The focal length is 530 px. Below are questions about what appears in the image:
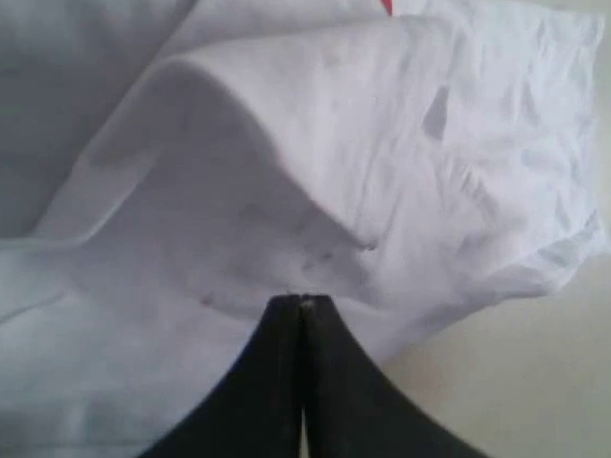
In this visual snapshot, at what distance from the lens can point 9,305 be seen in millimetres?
148

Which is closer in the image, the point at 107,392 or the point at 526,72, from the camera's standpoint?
the point at 107,392

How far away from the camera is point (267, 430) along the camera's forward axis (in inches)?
2.73

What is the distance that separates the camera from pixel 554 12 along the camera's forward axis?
46.9 centimetres

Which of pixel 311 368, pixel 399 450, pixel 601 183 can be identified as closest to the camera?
pixel 399 450

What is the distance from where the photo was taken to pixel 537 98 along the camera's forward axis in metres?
0.419

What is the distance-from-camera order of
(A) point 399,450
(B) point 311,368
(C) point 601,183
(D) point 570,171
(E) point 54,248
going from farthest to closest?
(C) point 601,183
(D) point 570,171
(E) point 54,248
(B) point 311,368
(A) point 399,450

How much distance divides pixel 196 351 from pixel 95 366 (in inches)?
1.43

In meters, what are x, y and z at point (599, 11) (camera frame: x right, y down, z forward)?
(0.322, -0.239, 0.579)

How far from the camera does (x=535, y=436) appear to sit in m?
0.446

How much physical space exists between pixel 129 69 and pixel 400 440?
0.483 ft

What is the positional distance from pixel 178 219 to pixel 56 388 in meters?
0.061

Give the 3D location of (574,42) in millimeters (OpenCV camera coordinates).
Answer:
(254, -176, 501)

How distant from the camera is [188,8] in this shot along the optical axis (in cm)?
18.6

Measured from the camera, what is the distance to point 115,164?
0.160 metres

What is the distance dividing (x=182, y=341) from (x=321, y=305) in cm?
9.1

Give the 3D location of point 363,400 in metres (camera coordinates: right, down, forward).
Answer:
(0.008, 0.024, 0.077)

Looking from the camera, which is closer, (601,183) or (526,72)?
(526,72)

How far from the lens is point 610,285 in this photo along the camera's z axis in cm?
61.3

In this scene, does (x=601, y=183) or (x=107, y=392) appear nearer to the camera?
(x=107, y=392)

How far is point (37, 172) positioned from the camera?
5.95 inches

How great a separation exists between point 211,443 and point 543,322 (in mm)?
448

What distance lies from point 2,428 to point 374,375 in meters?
0.116
